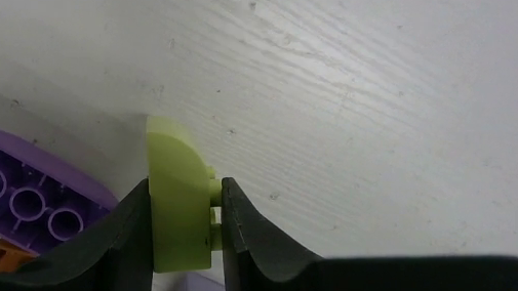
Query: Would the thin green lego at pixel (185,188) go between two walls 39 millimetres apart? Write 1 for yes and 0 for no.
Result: 1
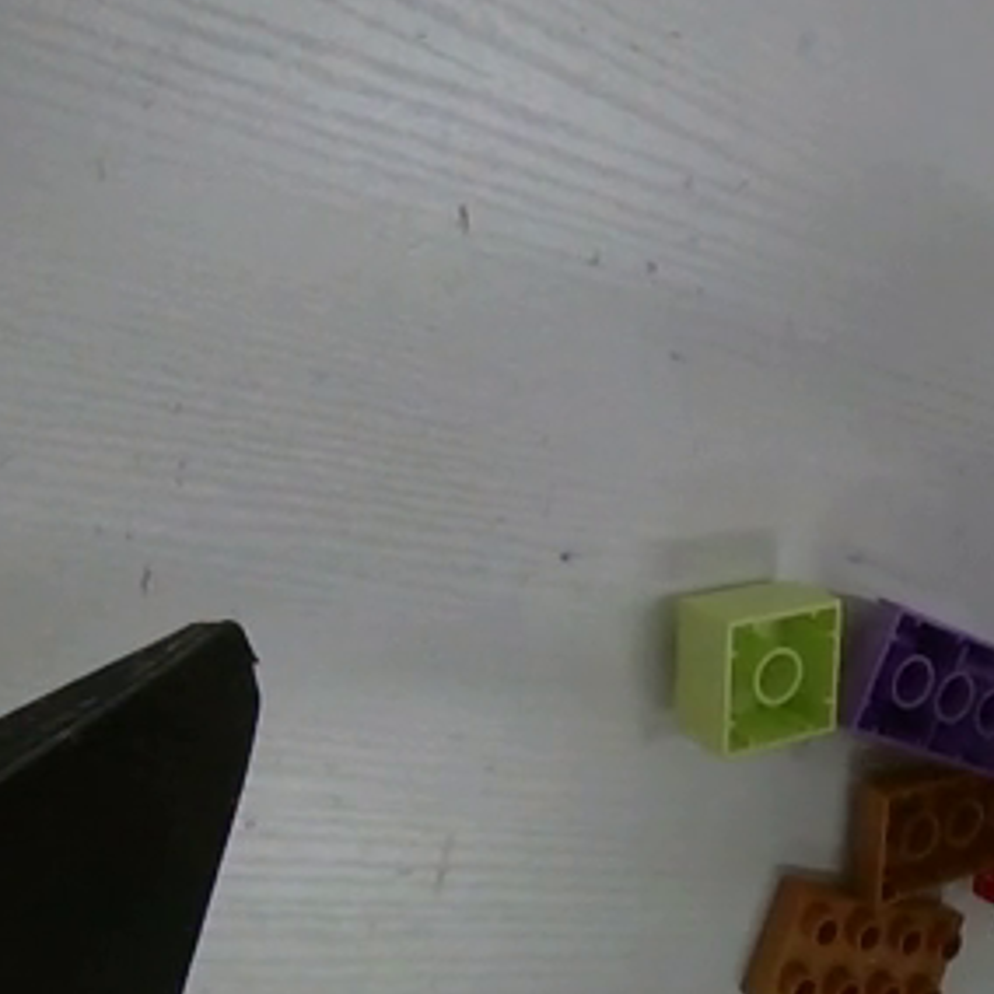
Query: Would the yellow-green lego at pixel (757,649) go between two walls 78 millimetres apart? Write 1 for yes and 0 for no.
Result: 1
